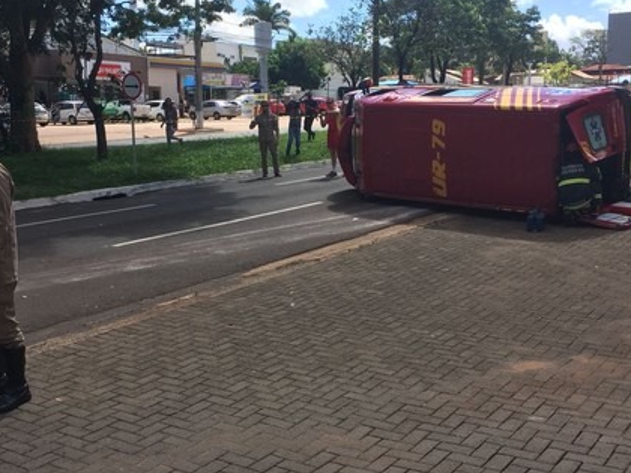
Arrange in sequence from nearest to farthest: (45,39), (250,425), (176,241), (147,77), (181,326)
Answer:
(250,425) < (181,326) < (176,241) < (45,39) < (147,77)

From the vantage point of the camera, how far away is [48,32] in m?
24.1

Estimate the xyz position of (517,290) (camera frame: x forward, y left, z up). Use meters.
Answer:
(8.32, -2.05, -0.55)

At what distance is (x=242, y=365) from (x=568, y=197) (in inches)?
299

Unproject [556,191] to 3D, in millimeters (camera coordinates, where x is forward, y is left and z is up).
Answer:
(12254, -3592, 670)

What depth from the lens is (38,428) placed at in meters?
4.98

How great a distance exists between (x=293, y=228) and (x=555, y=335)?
21.6 ft

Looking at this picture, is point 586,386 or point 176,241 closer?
point 586,386

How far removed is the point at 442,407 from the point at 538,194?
792cm

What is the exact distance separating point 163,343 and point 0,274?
5.93 feet

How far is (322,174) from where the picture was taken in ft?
69.1

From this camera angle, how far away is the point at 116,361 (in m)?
6.24

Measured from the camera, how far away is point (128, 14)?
86.7 feet

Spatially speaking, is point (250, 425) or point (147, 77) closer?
point (250, 425)

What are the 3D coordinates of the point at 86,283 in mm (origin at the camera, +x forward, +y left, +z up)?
(9200, 2584, -526)

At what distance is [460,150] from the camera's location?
1341cm

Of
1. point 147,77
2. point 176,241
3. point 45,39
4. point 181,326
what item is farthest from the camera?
point 147,77

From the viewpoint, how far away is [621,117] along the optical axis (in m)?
13.0

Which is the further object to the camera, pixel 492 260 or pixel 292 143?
pixel 292 143

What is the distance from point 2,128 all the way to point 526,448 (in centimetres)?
2290

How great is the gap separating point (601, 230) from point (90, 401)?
858 centimetres

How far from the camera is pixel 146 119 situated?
60241 millimetres

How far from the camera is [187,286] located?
9.01 meters
